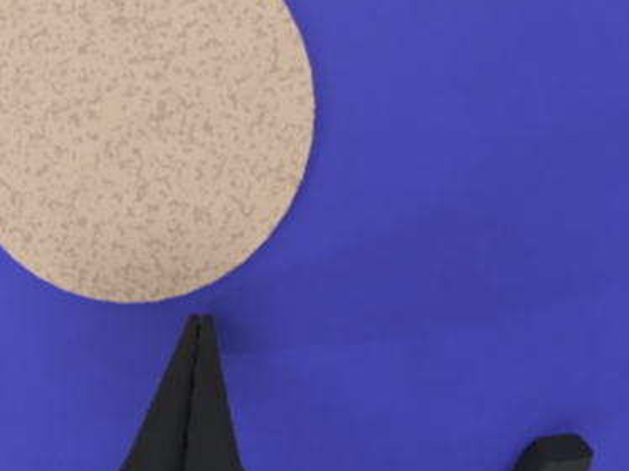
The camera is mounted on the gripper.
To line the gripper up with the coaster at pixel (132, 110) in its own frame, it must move 0.06 meters up.
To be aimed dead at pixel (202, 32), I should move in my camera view up.
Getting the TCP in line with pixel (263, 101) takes 0.02 meters right and 0.06 meters up.
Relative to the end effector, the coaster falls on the left.
